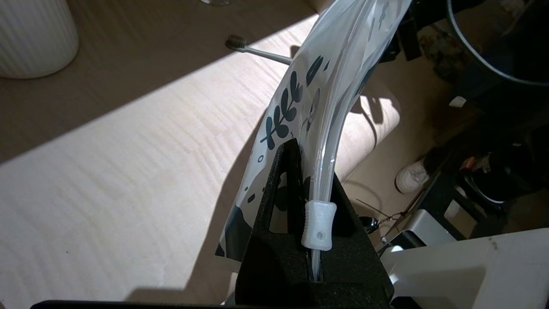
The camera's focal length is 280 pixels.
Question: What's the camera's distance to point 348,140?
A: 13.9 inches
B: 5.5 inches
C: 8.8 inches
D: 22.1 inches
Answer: A

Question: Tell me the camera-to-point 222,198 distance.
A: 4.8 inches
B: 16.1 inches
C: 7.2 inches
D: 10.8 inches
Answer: D

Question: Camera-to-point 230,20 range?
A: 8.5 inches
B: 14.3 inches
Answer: B

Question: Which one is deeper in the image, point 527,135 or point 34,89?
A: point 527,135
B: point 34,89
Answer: A

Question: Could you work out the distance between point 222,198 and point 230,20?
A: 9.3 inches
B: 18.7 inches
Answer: A

